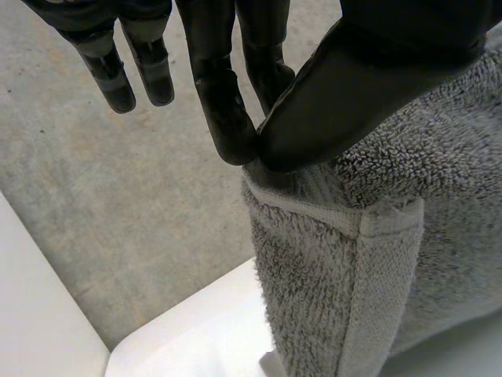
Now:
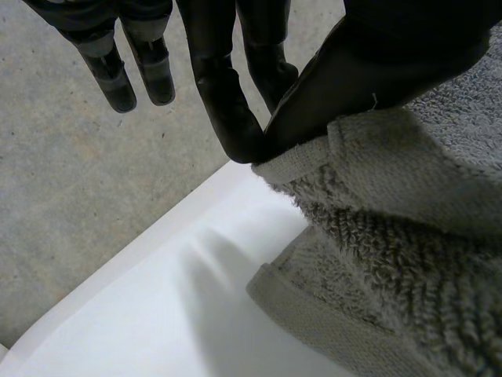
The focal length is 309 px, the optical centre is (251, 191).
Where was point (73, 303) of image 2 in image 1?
[156, 331]
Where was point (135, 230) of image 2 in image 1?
[196, 287]
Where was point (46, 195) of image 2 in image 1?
[149, 257]
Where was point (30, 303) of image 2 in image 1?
[125, 323]
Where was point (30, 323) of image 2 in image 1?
[123, 336]
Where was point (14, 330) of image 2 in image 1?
[113, 339]
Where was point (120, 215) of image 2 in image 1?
[189, 276]
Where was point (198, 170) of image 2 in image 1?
[244, 252]
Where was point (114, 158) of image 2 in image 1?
[193, 238]
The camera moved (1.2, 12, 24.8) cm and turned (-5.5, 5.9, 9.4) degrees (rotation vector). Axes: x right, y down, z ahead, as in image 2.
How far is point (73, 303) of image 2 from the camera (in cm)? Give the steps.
Match in image 1: (156, 331)
Lens distortion: small
Without the rotation = (156, 331) rotated by (5.5, -5.9, -9.4) degrees = (147, 317)
Disparity in x = 147 - 73 = 74 px
Pixels from centre = 147 - 251 = -104 px
Depth = (focal length * move right - pixels from centre * move ahead) / disparity = (309 * 1.2 - (-104) * 24.8) / 74 = (370.8 - (-2579.2)) / 74 = 2950 / 74 = 39.9 cm
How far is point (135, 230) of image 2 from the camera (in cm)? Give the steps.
Match in image 1: (196, 287)
Lens distortion: small
Without the rotation = (196, 287) rotated by (5.5, -5.9, -9.4) degrees = (179, 267)
Disparity in x = 179 - 135 = 44 px
Pixels from centre = 179 - 251 = -72 px
Depth = (focal length * move right - pixels from centre * move ahead) / disparity = (309 * 1.2 - (-72) * 24.8) / 44 = (370.8 - (-1785.6)) / 44 = 2156.4 / 44 = 49.0 cm
